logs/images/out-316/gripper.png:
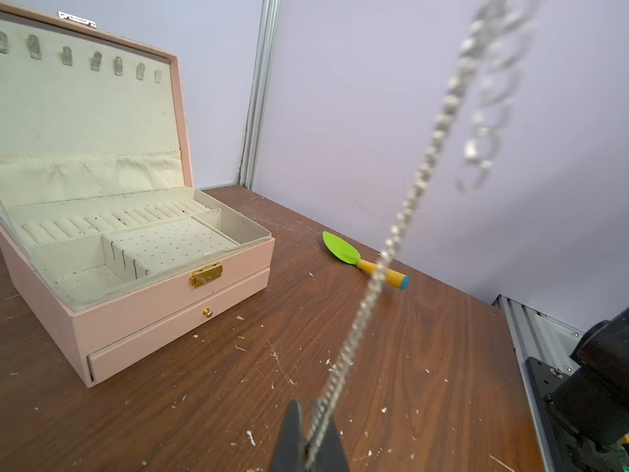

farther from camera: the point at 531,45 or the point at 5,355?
the point at 531,45
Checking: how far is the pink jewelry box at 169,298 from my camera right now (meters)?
0.256 meters
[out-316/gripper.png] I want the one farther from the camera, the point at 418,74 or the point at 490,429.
the point at 418,74
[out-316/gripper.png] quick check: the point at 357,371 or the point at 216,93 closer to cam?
the point at 357,371
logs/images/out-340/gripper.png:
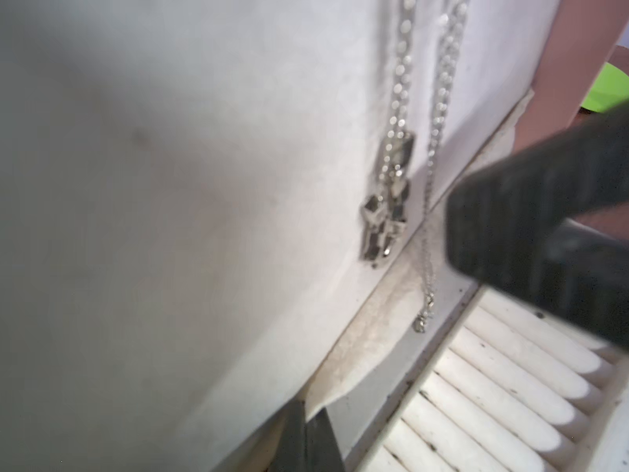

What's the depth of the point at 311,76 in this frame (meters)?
0.045 meters
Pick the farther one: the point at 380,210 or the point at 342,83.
the point at 380,210
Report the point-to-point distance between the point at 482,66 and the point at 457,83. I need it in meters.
0.018 meters
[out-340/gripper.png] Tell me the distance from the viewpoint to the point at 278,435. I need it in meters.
0.106 meters
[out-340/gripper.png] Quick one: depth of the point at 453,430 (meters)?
0.163 meters
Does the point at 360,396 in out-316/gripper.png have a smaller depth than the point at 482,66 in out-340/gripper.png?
nope
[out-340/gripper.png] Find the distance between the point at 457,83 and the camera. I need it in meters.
0.085 meters
